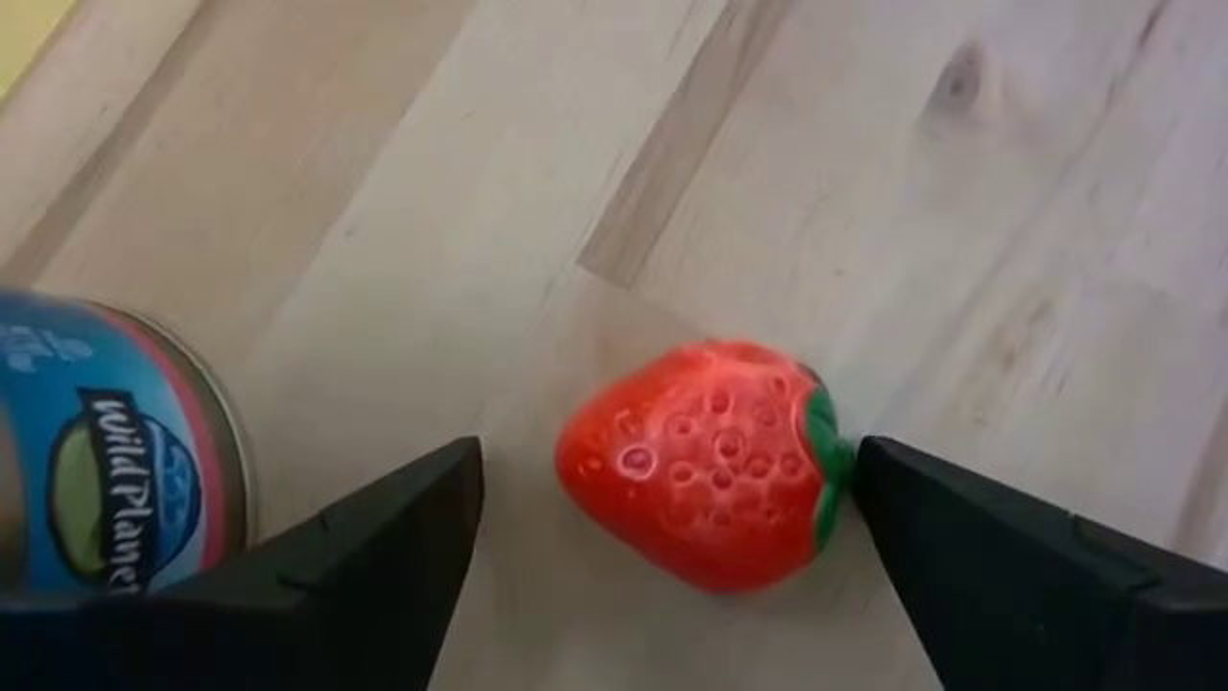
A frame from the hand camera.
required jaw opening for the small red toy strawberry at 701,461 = 1.6 in.
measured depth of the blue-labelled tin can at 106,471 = 3.3 in.
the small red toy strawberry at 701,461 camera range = 3.6 in.
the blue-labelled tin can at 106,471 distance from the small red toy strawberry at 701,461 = 3.2 in.
